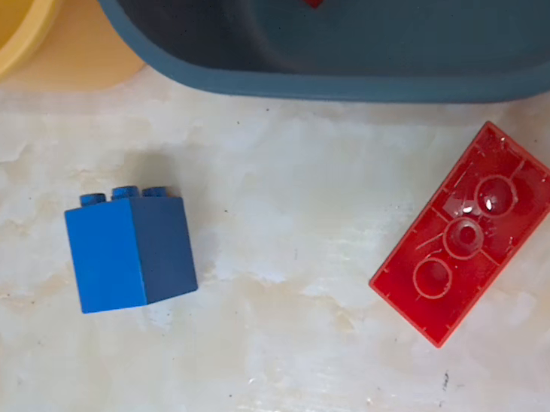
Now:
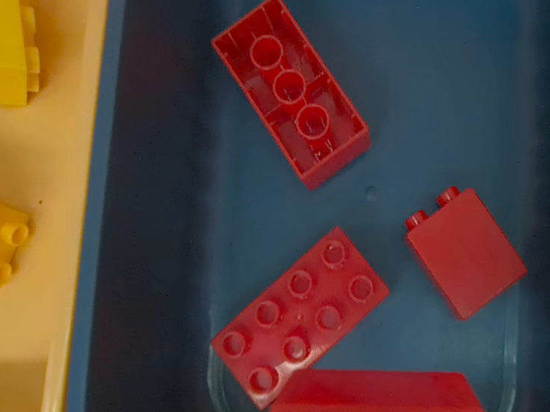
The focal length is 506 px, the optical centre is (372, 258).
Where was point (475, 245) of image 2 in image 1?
out of view
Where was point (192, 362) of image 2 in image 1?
out of view
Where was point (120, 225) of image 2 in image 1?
out of view
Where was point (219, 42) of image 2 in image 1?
out of view
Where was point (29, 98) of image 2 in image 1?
out of view
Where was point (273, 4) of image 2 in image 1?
out of view
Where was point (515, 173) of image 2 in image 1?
out of view
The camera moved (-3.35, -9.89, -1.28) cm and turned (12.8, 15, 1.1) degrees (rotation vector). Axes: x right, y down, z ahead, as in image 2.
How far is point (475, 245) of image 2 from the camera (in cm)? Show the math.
In image 1: out of view, so can't triangulate
Depth by eye ~ 19.4 cm
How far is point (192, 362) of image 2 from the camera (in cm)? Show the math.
In image 1: out of view, so can't triangulate
Depth by eye ~ 20.1 cm
